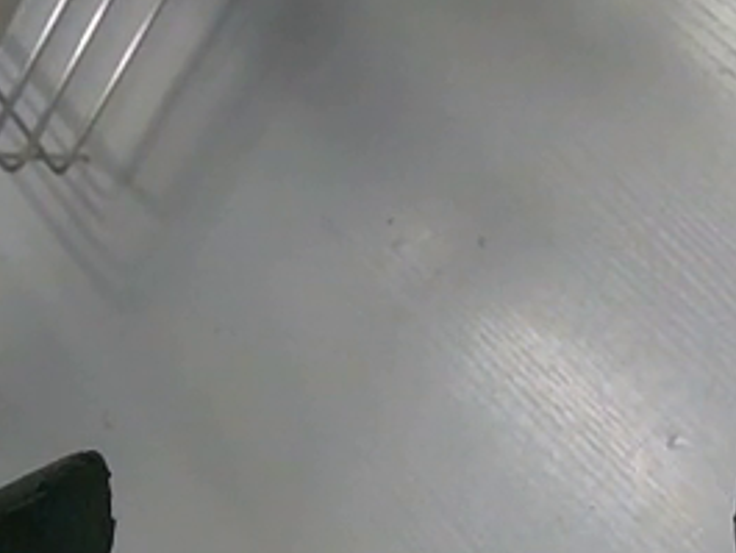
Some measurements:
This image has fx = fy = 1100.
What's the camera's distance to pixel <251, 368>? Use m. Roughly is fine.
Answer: It's roughly 0.49 metres from the lens.
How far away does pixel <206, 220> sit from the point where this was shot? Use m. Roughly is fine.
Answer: It's about 0.51 metres away.
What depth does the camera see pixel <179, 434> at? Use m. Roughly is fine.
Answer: Estimated at 0.51 metres.
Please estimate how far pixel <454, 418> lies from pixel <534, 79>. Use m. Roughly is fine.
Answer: I'd say 0.13 metres.
